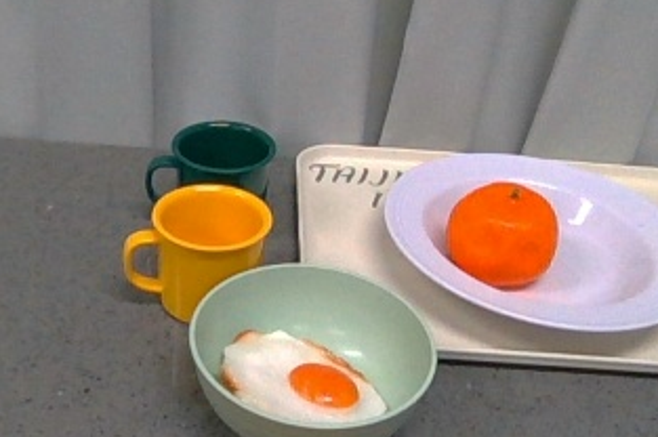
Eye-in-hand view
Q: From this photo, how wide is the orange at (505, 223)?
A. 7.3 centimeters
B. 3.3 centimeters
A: A.
